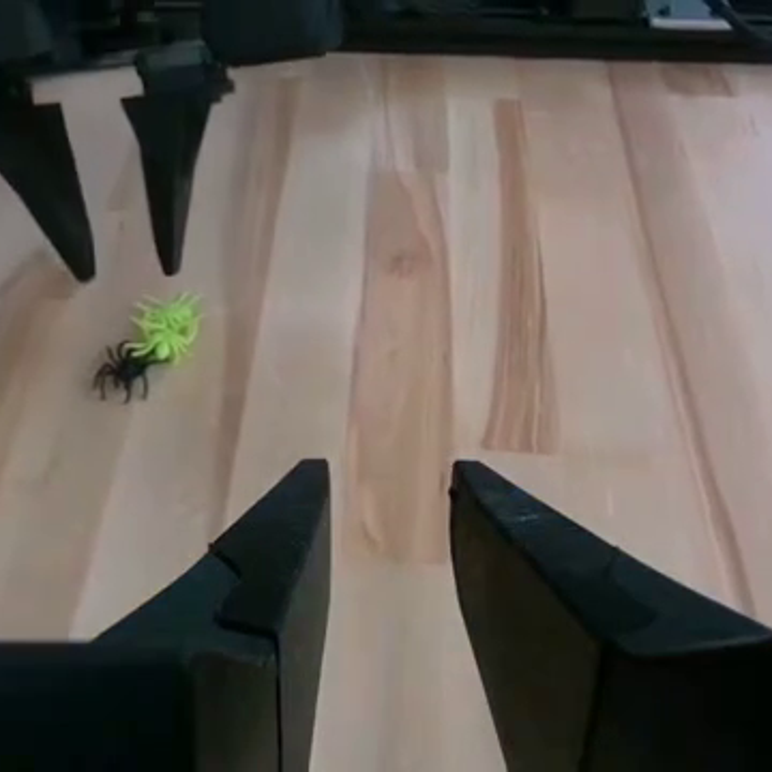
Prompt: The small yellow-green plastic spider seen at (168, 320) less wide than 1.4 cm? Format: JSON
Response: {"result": false}

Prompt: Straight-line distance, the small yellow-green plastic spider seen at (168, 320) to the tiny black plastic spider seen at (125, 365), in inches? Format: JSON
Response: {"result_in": 1.1}

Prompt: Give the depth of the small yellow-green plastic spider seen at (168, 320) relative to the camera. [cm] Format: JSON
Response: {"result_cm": 31.5}

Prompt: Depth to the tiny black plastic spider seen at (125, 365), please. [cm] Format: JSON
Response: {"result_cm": 30.2}

